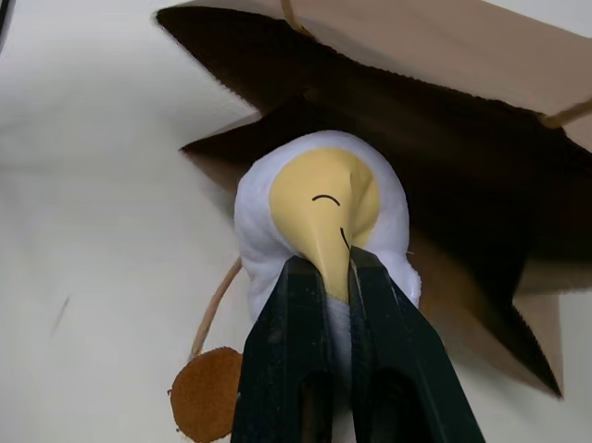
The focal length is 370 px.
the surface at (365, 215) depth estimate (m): 0.099
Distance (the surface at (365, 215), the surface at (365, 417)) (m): 0.051
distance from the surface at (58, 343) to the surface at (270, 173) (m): 0.158
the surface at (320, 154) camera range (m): 0.102
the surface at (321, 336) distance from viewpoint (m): 0.062
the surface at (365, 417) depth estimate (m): 0.063
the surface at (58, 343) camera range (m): 0.183
